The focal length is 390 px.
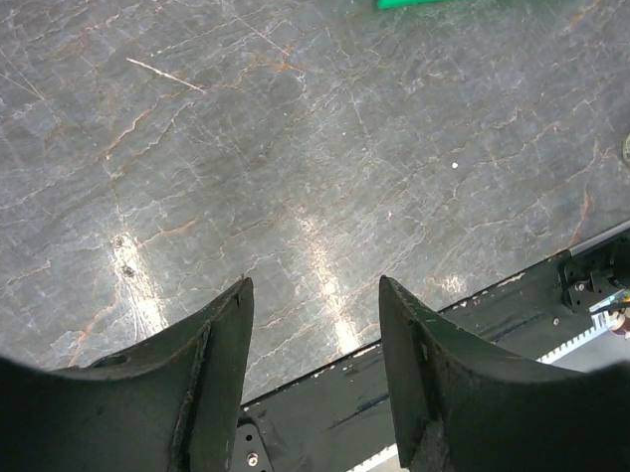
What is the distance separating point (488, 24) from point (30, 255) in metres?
0.521

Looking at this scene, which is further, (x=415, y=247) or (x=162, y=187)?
(x=415, y=247)

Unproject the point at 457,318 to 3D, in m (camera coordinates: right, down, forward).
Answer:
(0.164, 0.095, 0.445)

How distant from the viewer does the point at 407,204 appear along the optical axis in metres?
0.422

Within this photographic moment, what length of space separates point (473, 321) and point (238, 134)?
0.334m

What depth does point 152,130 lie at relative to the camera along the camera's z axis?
0.344 meters

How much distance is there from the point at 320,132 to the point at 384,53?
112mm

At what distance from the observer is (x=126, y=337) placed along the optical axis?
34.5 centimetres

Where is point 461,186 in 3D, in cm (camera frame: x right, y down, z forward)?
(16.7, -5.7, 44.1)

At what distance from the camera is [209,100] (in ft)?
1.172

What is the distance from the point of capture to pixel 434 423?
0.257 feet

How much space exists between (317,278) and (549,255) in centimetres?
30.8

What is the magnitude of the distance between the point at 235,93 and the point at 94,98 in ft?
0.390

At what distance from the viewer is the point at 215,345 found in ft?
0.311

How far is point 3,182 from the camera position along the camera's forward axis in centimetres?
31.4

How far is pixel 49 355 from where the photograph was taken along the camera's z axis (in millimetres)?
328

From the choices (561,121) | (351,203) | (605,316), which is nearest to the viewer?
(351,203)

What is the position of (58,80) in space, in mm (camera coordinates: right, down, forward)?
(-212, -128, 322)

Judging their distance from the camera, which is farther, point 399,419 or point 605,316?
point 605,316

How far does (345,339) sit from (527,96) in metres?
0.361

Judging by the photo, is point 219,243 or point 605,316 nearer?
point 219,243

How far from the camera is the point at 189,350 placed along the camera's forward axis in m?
0.083

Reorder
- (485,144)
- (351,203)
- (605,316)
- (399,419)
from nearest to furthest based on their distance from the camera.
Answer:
(399,419) → (351,203) → (485,144) → (605,316)
